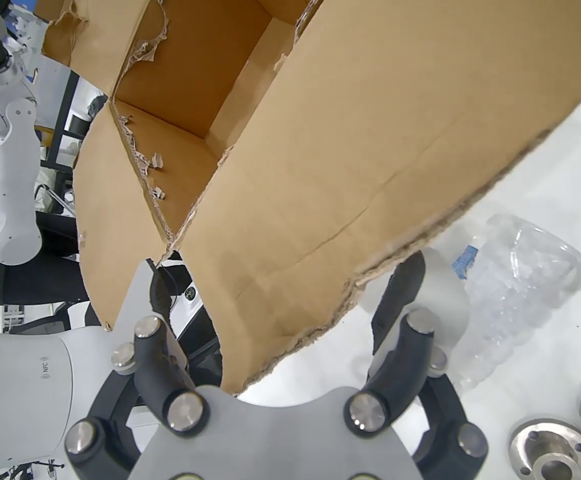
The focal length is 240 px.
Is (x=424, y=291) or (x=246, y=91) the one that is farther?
(x=246, y=91)

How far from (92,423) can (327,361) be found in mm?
254

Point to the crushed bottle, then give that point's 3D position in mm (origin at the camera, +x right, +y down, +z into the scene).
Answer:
(508,291), at (171, 41, 186)

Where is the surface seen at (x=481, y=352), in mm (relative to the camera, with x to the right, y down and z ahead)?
(156, 93, 195)

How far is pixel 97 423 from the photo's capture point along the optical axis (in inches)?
2.49

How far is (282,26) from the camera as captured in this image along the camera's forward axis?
0.349 m

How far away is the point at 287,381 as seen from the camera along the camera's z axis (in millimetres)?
312

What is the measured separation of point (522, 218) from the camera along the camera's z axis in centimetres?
18.3

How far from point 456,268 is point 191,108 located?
438mm

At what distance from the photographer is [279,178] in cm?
11.8

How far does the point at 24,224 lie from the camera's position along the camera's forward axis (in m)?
0.564

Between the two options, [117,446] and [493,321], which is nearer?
[117,446]

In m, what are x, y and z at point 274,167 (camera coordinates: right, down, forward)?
(-0.008, -0.034, 0.121)

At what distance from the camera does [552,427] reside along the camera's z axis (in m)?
0.158

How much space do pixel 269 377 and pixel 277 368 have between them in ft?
0.068

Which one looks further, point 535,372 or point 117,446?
point 535,372

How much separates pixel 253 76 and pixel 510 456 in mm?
525

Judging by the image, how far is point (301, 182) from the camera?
0.109 m
